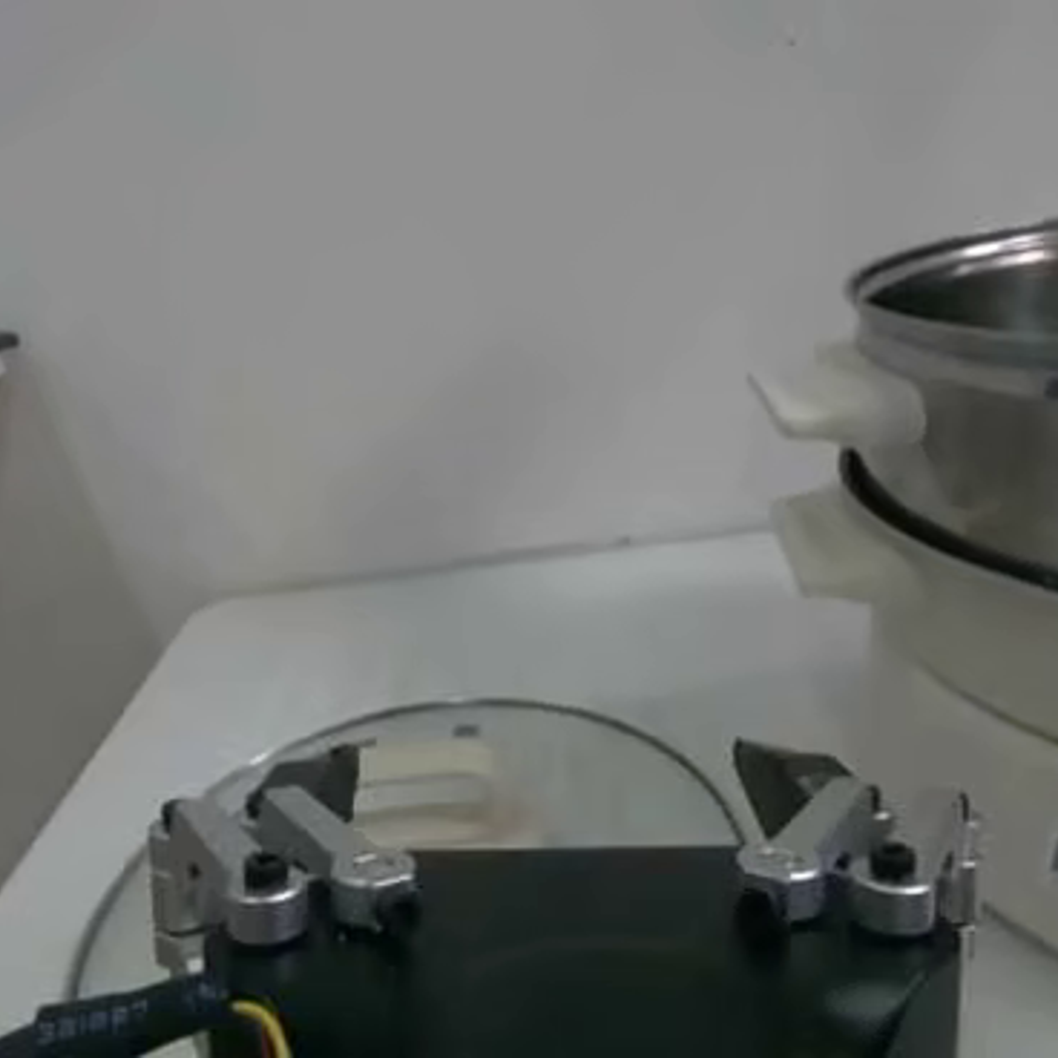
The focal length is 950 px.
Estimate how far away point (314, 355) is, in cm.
67.1
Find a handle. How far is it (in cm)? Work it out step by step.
Location: (846, 401)
Opposite edges: (757, 395), (918, 395)
Size in the image = 918 − 757 = 161 px
True size ≈ 5.7 cm
Depth = focal length × true size ÷ size in the image = 950 × 5.7 ÷ 161 = 33.6 cm
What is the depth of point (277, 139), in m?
0.62
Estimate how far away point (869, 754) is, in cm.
41.9
